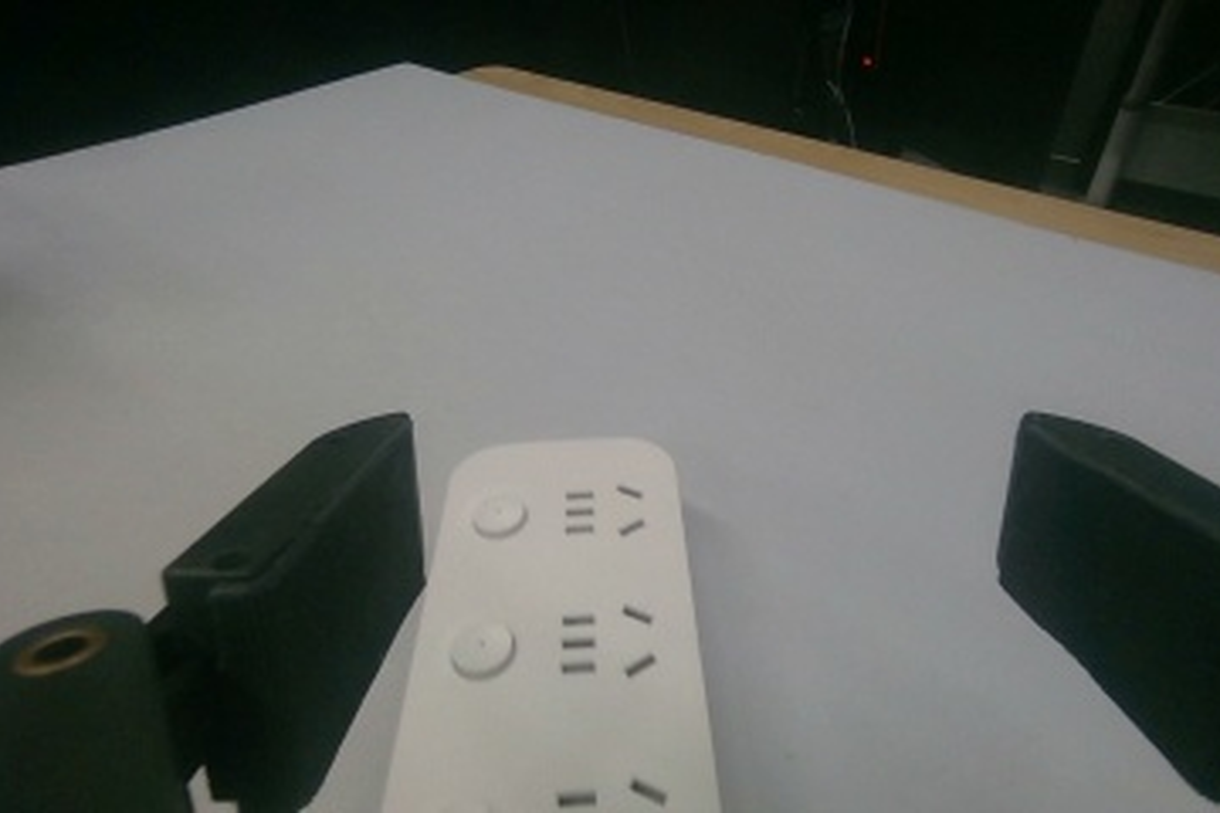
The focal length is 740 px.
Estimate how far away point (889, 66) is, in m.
1.917
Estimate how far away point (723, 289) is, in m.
0.362
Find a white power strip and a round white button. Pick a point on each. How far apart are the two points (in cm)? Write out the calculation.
White power strip: at (554, 716), depth ≈ 15.6 cm
Round white button: at (482, 652), depth ≈ 16.7 cm
Difference across the image ≈ 2.0 cm
Depth difference = 16.7 - 15.6 = 1.1 cm
Straight-line distance = √(difference across the image² + depth difference²) = √(2.0² + 1.1²) = 2.3 cm
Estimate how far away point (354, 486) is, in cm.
7.8
